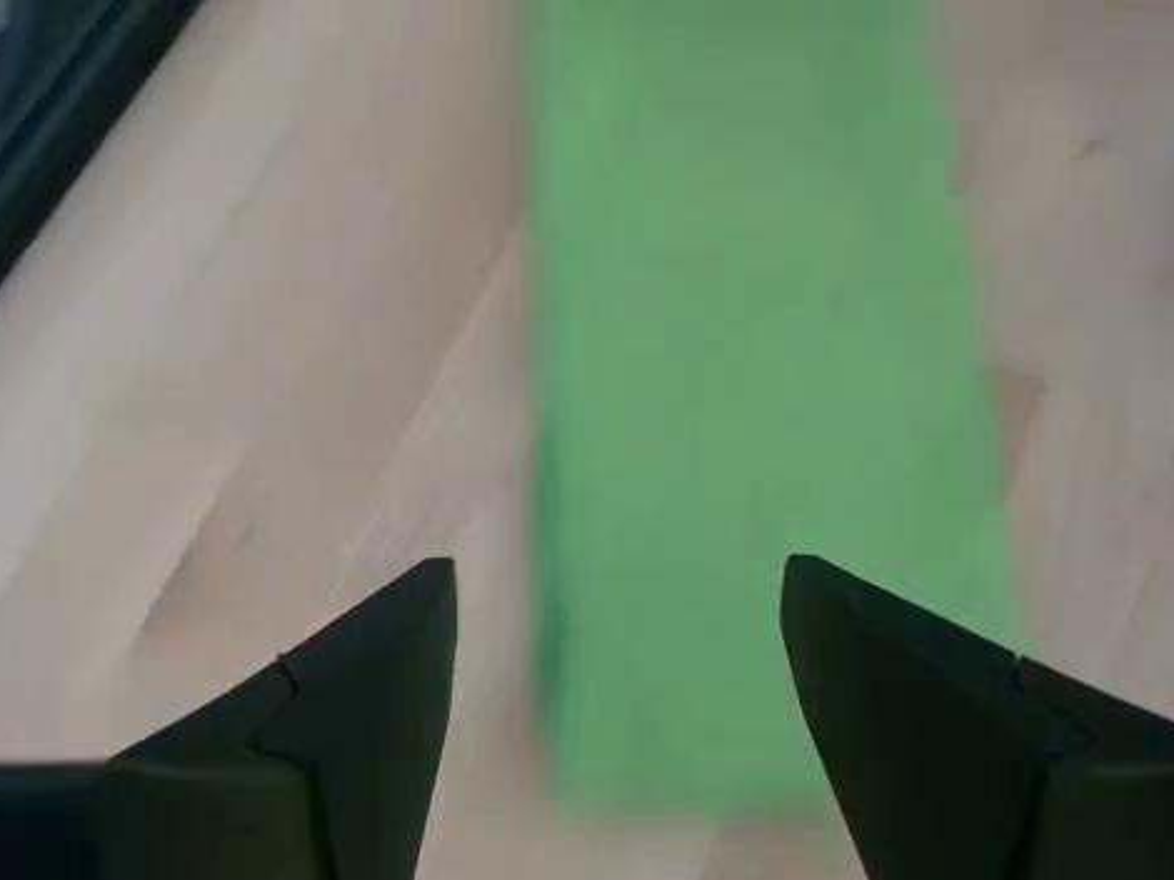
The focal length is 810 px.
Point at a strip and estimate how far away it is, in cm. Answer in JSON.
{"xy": [760, 376], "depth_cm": 27.1}
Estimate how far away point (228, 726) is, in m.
0.062
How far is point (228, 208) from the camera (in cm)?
29.3
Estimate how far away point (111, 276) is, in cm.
28.6
